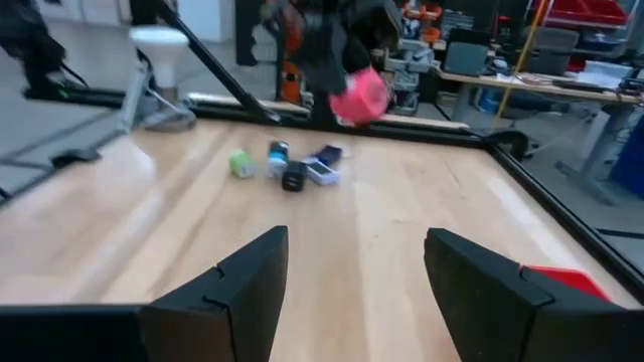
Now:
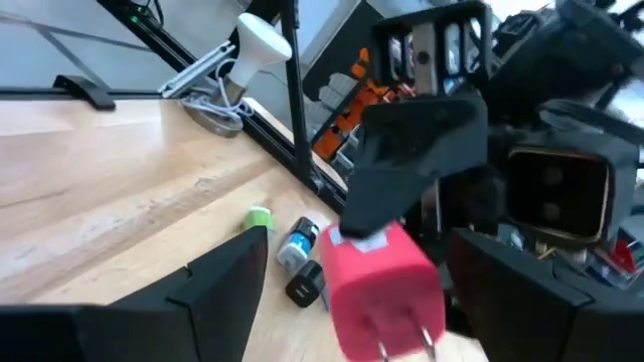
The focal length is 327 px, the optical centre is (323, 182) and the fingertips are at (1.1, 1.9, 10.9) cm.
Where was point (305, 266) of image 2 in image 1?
[286, 167]
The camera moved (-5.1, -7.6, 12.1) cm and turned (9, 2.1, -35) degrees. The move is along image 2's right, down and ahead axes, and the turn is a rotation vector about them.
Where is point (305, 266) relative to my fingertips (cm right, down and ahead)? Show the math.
Match in image 1: (286, 167)
Lens distortion: small
Without the rotation = (286, 167) rotated by (-9, -2.1, 35) degrees = (275, 193)
Disparity in y = 193 - 266 = -73 px
Pixels from centre = 193 - 182 = 11 px
Depth = (focal length * move down - pixels from centre * move ahead) / disparity = (327 * (-7.6) - 11 * 12.1) / (-73) = (-2485.2 - 133.1) / (-73) = -2618.3 / (-73) = 35.9 cm
Right of the camera = (x - centre x) * depth / focal length = (305 - 323) * 35.9 / 327 = -2.0 cm
Down from the camera = (y - centre y) * depth / focal length = (266 - 182) * 35.9 / 327 = 9.2 cm
Offset = (right, down, depth) - fingertips = (-2.0, 9.2, 35.9) - (1.1, 1.9, 10.9) = (-3.1, 7.3, 25.0) cm
Would the fingertips close on that exact spot? no
